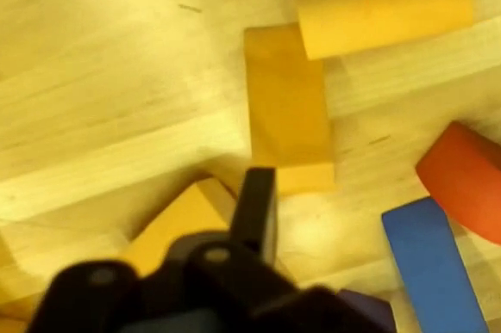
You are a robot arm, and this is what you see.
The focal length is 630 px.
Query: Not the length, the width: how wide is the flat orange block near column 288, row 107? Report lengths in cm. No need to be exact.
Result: 4 cm
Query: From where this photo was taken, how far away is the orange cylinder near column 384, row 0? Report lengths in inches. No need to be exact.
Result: 10 in
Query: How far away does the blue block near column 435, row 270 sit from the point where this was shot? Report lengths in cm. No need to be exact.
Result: 36 cm
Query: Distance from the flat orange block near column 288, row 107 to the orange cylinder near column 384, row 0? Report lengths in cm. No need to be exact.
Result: 7 cm
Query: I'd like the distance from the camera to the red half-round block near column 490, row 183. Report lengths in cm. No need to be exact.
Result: 32 cm
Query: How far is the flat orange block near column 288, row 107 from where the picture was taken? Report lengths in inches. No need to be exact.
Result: 12 in
